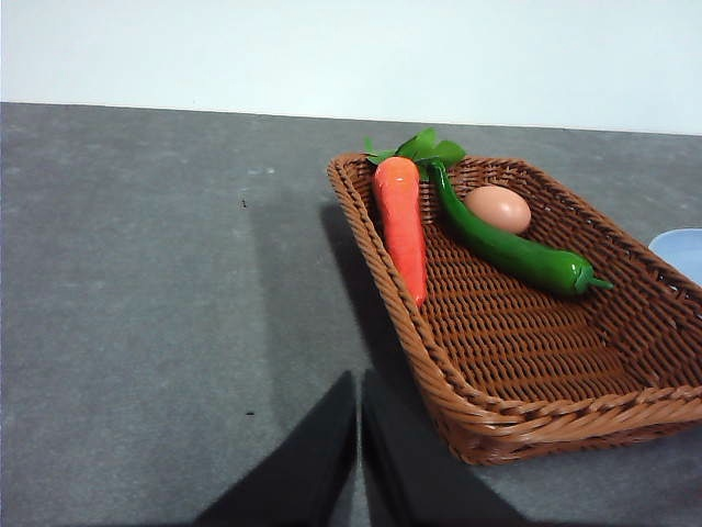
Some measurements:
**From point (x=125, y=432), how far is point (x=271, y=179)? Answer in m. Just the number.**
0.324

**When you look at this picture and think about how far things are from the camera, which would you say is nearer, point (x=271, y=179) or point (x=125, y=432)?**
point (x=125, y=432)

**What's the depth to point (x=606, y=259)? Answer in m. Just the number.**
0.355

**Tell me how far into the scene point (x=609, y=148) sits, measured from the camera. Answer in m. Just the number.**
0.750

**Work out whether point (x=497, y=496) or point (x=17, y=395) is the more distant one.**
point (x=17, y=395)

